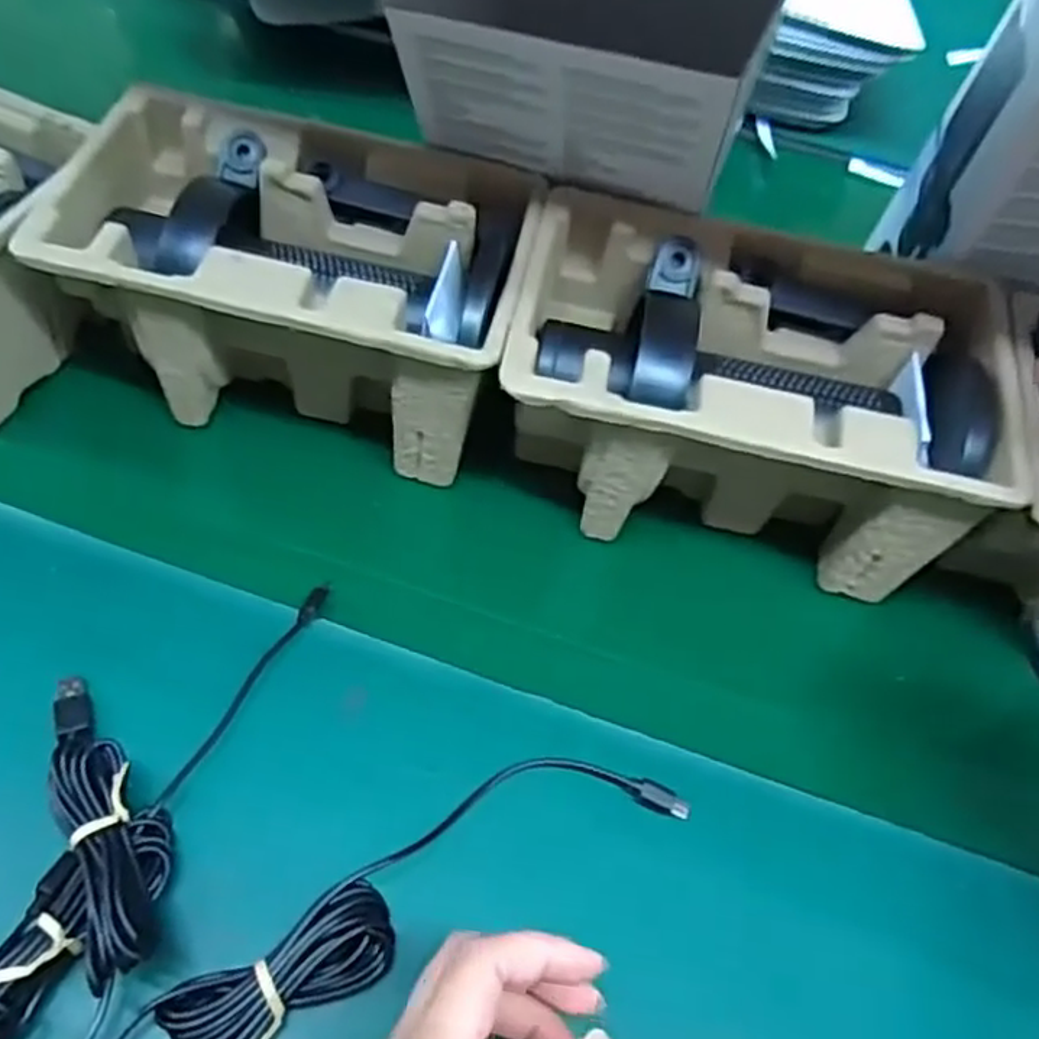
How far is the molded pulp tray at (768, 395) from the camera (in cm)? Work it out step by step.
Edge pixels: (501, 358), (1031, 481)
True size: about 27.1 cm
Size in pixels = sqrt((1031 - 501)^2 + (481 - 358)^2) = 544 px
Focal length: about 900 px
Depth = focal length * true size / size in pixels = 900 * 27.1 / 544 = 44.8 cm
